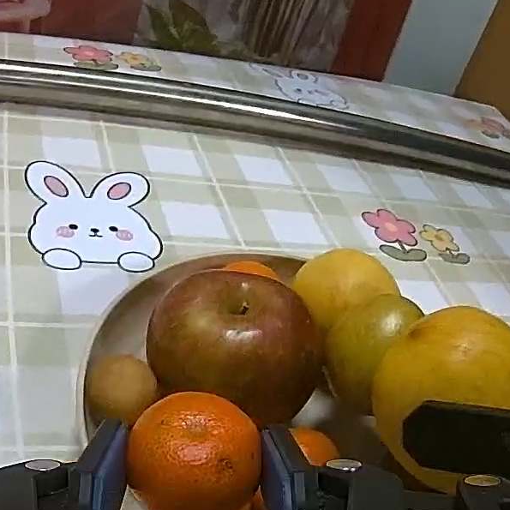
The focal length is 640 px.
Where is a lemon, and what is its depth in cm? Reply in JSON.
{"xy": [357, 345], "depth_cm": 23.4}
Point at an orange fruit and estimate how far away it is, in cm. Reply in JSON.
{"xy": [195, 446], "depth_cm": 14.4}
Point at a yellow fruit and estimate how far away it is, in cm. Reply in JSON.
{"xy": [466, 357], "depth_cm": 17.5}
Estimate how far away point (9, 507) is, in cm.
8.9
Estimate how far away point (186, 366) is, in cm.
22.3
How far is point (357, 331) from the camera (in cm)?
23.5
